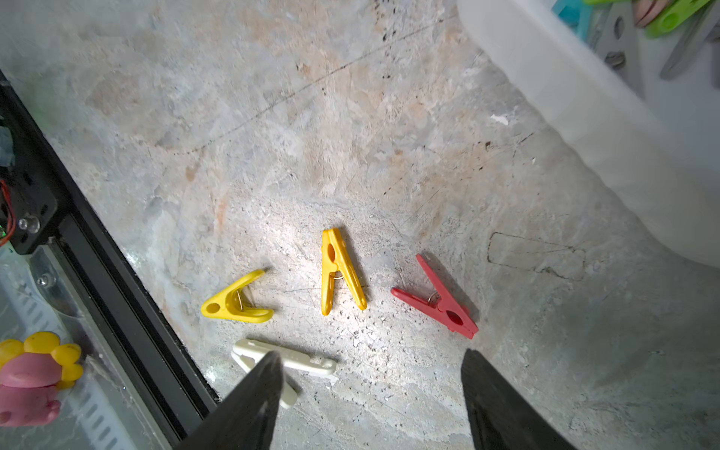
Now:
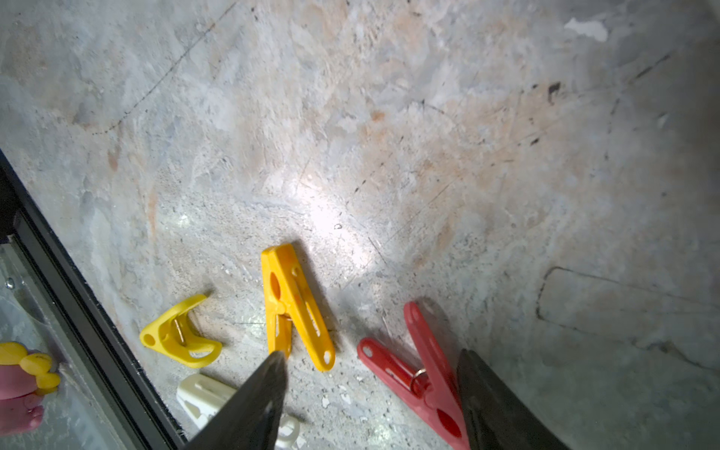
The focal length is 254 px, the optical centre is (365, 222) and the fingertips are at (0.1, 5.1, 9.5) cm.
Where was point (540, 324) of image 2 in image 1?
[490, 265]
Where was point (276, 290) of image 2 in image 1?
[331, 256]
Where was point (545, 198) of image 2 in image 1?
[487, 196]
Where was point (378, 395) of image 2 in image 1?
[395, 328]
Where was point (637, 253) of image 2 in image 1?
[530, 222]
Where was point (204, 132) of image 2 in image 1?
[277, 156]
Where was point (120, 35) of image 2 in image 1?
[216, 91]
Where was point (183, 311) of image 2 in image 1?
[247, 282]
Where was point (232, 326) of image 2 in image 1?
[283, 294]
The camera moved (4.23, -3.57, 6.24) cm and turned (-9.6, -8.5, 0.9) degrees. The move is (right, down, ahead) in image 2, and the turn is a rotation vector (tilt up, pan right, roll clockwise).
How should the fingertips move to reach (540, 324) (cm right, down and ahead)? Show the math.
Same point in image 1: (490, 265)
Lens distortion: small
With the camera's turn undone = (490, 265) rotated by (9.6, 8.5, -0.9) degrees = (539, 221)
Parallax in y = 221 - 324 = -103 px
Pixels from centre = 221 - 222 = -1 px
Depth = (focal length * move down - pixels from centre * move ahead) / parallax = (254 * (-3.57) - (-1) * 6.24) / (-103) = (-906.78 - (-6.24)) / (-103) = -900.54 / (-103) = 8.7 cm
Right of the camera ~ 6.0 cm
Down from the camera ~ 3.3 cm
Offset = (right, down, depth) - fingertips = (6.0, 3.3, 8.7) - (0.1, 5.1, 9.5) = (5.9, -1.8, -0.8) cm
Between the fingers? no
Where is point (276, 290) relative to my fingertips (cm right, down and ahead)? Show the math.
Same point in image 1: (331, 256)
Lens distortion: small
With the camera's turn undone = (331, 256) rotated by (9.6, 8.5, -0.9) degrees = (369, 213)
Parallax in x = 369 - 276 = 93 px
Pixels from centre = 369 - 365 = 4 px
Depth = (focal length * move right - pixels from centre * move ahead) / parallax = (254 * 4.23 - 4 * 6.24) / 93 = (1074.42 - 24.96) / 93 = 1049.46 / 93 = 11.3 cm
Right of the camera ~ -4.0 cm
Down from the camera ~ 2.8 cm
Offset = (right, down, depth) - fingertips = (-4.0, 2.8, 11.3) - (0.1, 5.1, 9.5) = (-4.1, -2.3, 1.8) cm
Between the fingers? no
